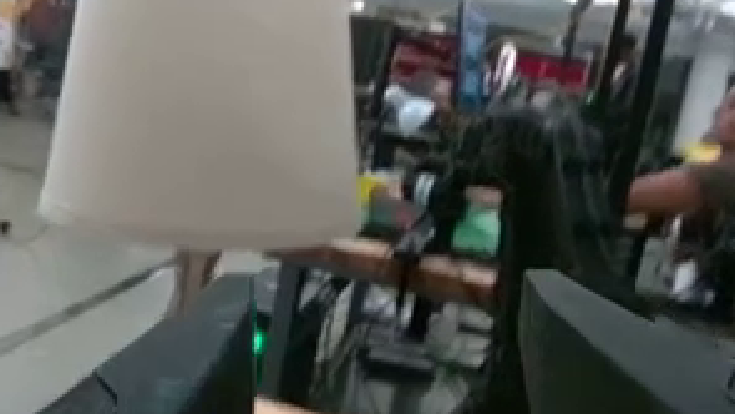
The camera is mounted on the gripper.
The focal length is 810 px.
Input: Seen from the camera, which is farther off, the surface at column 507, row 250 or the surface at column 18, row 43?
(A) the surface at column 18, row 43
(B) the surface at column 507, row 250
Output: A
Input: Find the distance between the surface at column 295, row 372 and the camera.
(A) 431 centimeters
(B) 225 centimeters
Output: B
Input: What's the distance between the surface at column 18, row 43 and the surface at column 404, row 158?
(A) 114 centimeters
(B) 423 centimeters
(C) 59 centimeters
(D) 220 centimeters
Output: B
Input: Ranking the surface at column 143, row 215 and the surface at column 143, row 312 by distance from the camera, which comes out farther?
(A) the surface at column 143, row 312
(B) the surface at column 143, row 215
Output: A
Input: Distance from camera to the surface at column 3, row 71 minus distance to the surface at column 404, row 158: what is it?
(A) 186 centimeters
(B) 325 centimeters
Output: B
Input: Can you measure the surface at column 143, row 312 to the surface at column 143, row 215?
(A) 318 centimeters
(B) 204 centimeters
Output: A
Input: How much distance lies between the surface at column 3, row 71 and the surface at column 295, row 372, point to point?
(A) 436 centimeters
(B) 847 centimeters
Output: A
